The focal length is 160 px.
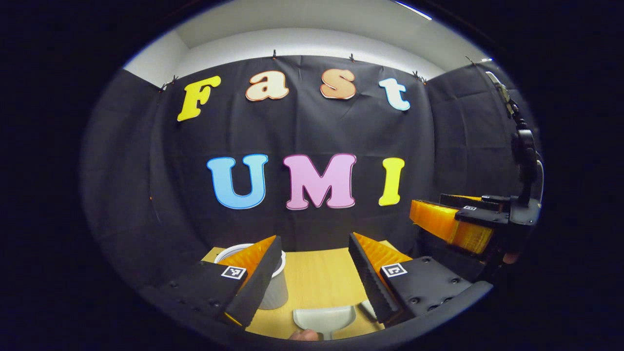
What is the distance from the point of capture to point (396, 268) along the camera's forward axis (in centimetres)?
6.3

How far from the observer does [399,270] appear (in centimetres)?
6.0

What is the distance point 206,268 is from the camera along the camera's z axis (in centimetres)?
6.2

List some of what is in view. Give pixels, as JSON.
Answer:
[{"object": "pale dustpan", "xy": [324, 319]}, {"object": "white garbage bin", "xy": [276, 288]}, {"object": "wooden desktop", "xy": [317, 273]}, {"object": "white broom", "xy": [366, 308]}]

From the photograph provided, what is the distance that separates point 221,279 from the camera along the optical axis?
5.4 centimetres

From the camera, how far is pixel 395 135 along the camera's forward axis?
501 millimetres

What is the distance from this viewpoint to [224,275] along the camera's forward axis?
0.194 feet

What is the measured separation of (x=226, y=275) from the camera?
0.060m
